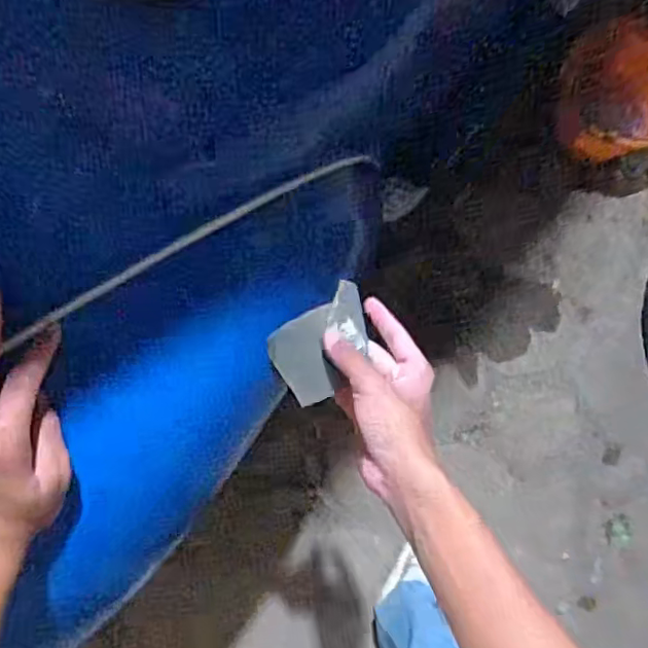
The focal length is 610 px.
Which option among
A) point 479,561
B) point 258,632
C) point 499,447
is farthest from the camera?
point 499,447

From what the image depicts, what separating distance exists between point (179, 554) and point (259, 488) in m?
0.202

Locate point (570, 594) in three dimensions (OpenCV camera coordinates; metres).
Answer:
(0.485, 0.531, 1.169)

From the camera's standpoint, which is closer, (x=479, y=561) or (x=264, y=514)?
(x=479, y=561)

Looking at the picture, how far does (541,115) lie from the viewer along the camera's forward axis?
126.0 centimetres

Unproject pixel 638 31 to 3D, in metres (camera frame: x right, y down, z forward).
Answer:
(0.561, -0.516, 1.222)

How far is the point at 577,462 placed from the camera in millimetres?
1250

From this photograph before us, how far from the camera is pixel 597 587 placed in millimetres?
1176

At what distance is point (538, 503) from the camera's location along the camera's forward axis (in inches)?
47.85

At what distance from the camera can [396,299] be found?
4.087 ft

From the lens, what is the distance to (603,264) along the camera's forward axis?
4.270ft

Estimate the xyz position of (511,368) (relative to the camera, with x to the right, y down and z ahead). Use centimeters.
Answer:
(38.2, 9.5, 127.1)

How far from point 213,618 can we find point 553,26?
1.265 m

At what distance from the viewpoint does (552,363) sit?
1281mm

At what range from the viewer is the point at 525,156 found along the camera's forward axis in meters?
1.275

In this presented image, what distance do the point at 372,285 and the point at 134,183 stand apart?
1.603 ft

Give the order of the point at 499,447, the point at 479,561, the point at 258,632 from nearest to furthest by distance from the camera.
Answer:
the point at 479,561, the point at 258,632, the point at 499,447

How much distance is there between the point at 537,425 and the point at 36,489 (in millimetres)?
1078

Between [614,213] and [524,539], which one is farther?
[614,213]

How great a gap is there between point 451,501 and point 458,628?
85mm

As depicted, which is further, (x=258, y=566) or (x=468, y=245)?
(x=468, y=245)

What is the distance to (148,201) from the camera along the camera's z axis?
0.999 meters

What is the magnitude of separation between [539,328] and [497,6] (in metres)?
0.589
